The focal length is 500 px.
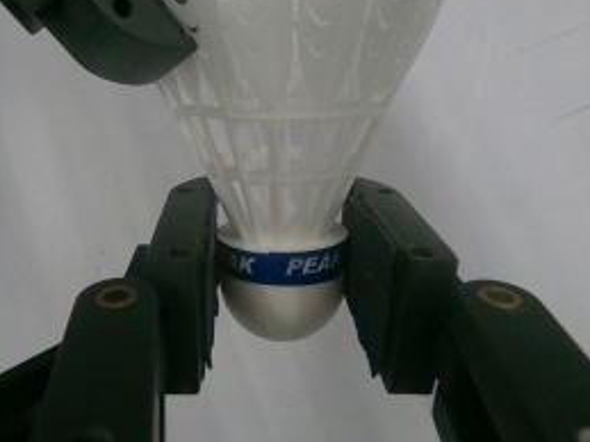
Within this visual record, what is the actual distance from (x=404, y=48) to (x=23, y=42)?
16.0 cm

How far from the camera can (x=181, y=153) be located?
0.570 feet

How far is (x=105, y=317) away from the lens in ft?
0.209

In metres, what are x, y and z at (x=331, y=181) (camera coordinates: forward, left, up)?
(0.086, -0.006, 0.007)

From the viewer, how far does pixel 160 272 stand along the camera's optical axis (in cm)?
7.4

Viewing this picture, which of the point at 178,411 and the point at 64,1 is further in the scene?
the point at 178,411

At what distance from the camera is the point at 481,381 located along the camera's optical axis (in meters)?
0.064

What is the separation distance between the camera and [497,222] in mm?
181

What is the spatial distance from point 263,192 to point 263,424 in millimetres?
101

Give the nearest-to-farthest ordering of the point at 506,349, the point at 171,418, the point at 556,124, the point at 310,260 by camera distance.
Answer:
the point at 506,349 < the point at 310,260 < the point at 171,418 < the point at 556,124

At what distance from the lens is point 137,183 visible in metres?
0.170

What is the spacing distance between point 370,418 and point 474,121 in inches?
4.38

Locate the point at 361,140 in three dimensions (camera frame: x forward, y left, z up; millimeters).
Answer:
(84, -11, 14)

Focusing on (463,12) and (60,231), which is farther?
(463,12)

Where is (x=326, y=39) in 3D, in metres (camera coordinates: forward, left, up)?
(0.072, -0.004, 0.026)

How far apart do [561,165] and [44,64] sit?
0.194m

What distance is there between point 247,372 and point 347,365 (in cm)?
3.3

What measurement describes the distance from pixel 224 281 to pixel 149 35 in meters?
0.047

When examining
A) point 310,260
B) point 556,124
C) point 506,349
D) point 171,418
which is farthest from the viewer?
point 556,124

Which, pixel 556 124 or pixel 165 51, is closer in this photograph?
pixel 165 51

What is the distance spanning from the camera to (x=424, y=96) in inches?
7.45

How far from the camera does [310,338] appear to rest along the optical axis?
0.544 ft

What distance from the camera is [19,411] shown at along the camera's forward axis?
0.061 metres
